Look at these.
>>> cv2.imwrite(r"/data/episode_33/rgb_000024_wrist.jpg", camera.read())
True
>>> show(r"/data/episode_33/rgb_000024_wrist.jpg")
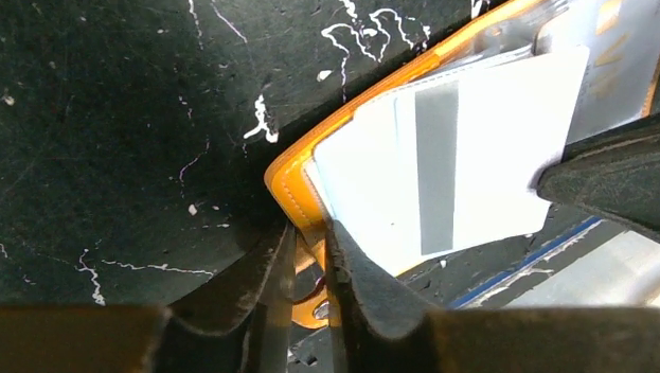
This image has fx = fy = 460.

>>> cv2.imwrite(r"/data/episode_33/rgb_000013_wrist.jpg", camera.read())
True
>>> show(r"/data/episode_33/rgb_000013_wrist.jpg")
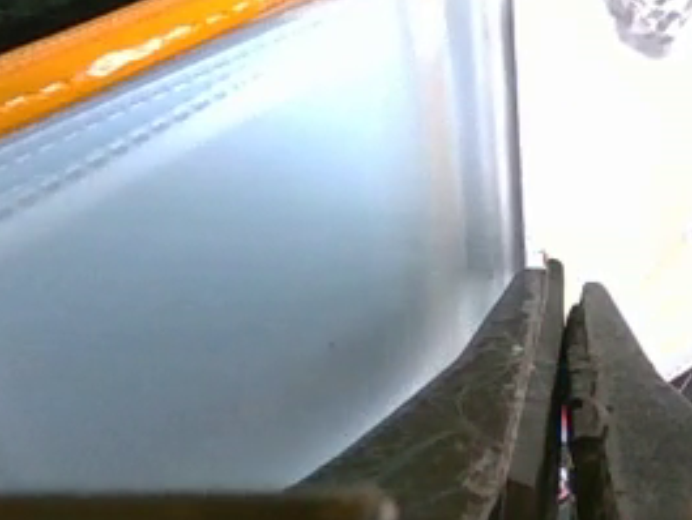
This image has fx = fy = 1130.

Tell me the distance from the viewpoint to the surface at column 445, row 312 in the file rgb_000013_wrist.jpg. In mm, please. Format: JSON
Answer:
{"answer_mm": 152}
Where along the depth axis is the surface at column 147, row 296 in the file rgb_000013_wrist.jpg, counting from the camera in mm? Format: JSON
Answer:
{"answer_mm": 126}
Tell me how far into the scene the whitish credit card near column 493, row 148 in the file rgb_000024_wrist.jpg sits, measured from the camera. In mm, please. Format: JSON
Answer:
{"answer_mm": 146}
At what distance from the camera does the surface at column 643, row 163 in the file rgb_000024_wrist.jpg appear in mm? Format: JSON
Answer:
{"answer_mm": 137}
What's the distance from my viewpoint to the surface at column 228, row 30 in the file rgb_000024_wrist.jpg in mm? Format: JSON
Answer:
{"answer_mm": 94}
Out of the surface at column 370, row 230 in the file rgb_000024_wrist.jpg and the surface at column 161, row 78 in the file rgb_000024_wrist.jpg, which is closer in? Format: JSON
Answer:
{"answer": "surface at column 161, row 78 in the file rgb_000024_wrist.jpg"}
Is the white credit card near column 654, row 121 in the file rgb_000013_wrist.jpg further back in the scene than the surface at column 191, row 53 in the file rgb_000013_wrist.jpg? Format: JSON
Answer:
{"answer": true}
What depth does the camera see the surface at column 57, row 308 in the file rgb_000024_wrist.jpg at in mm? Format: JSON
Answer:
{"answer_mm": 34}
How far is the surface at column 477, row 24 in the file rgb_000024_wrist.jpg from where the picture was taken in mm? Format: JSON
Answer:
{"answer_mm": 126}
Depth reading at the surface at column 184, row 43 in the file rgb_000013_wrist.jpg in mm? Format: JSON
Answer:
{"answer_mm": 116}
